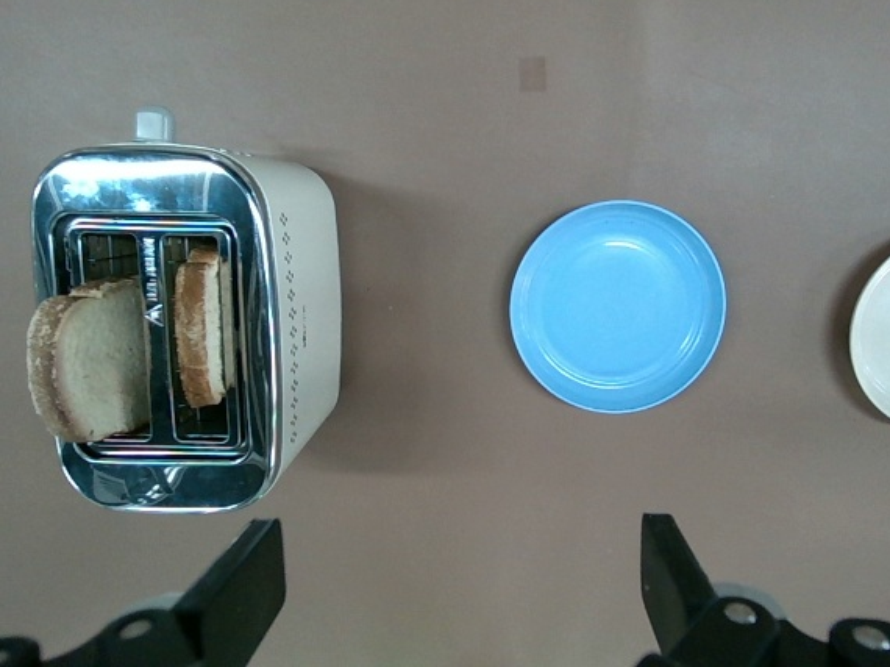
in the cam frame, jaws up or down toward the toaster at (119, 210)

Go up.

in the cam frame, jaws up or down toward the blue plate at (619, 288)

Go up.

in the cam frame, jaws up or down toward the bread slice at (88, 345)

Go up.

